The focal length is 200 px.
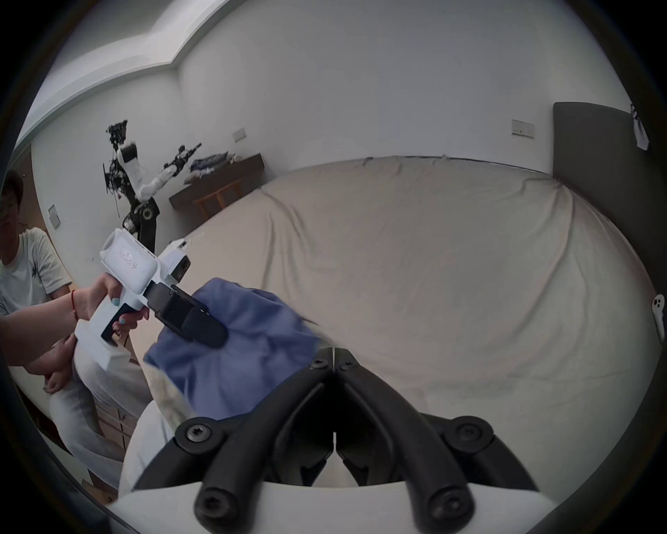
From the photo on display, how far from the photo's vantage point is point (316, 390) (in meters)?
0.071

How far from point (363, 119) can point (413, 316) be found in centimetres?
130.5

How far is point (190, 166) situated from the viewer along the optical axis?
1307mm

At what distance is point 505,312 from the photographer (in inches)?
8.05

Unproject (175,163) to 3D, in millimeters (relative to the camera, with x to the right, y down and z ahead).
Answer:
(-1113, -727, 961)

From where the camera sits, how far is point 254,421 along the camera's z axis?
4.9 centimetres

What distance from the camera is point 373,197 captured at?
2.013ft

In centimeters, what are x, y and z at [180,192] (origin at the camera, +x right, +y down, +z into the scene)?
(-140.4, -68.3, 136.1)

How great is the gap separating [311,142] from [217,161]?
85.1cm

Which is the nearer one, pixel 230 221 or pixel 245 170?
pixel 230 221

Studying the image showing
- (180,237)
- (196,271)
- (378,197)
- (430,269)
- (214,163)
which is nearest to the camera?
(430,269)

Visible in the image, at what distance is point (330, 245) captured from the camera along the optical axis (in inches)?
16.92

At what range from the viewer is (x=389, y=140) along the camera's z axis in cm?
107.6

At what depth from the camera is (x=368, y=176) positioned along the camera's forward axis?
2.726ft

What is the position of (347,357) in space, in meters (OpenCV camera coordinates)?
(0.007, 0.046, 0.095)

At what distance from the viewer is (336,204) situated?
617 mm

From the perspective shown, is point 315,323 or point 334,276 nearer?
point 315,323

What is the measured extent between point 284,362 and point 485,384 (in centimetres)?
23.8

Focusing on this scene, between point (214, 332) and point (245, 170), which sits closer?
point (214, 332)

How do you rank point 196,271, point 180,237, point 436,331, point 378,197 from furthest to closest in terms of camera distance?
point 180,237, point 378,197, point 196,271, point 436,331

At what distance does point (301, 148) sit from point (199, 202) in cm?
92.7

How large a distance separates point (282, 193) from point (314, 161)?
664 mm

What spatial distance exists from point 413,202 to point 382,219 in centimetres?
14.0
